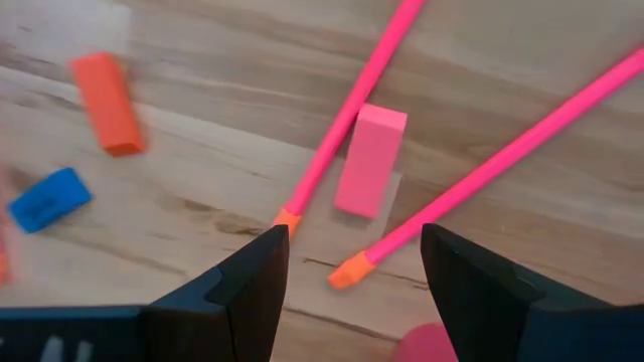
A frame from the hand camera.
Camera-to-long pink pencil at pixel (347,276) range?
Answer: ~16 cm
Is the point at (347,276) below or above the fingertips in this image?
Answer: below
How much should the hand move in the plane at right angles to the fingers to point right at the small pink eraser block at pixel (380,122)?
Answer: 1 cm right, 3 cm up
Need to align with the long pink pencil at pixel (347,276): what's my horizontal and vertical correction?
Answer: 0 cm left, 5 cm down
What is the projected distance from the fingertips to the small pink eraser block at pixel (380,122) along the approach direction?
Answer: ~4 cm
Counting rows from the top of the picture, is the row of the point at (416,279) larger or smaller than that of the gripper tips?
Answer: larger
